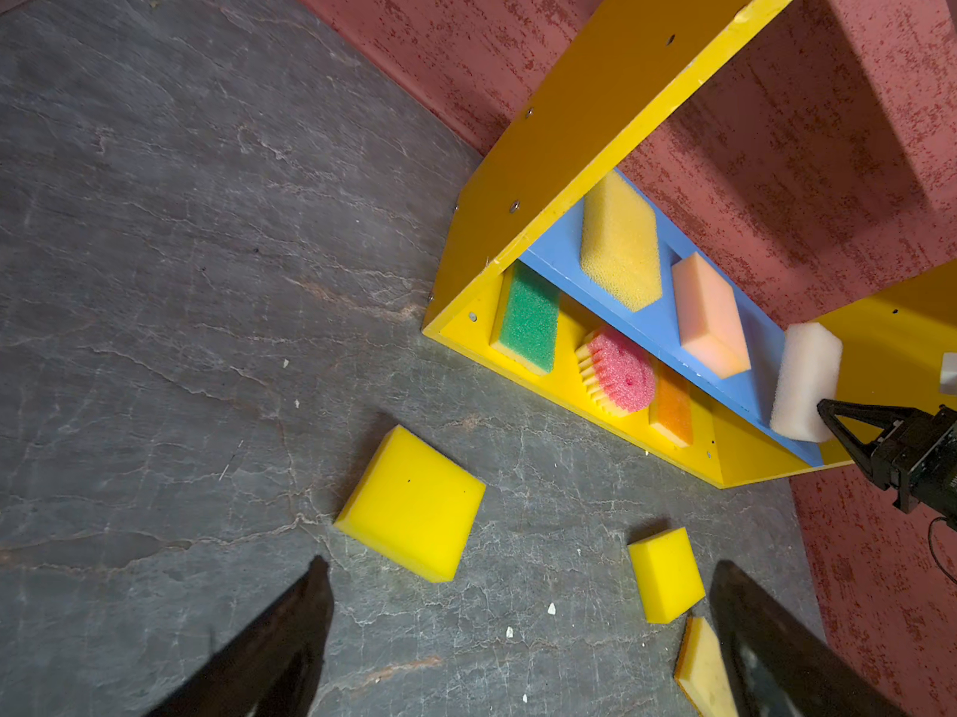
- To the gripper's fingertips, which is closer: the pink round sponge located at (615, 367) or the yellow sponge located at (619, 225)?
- The yellow sponge.
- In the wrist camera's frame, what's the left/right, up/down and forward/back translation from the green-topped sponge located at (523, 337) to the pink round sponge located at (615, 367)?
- Right 4.2 inches / down 1.2 inches / forward 2.0 inches.
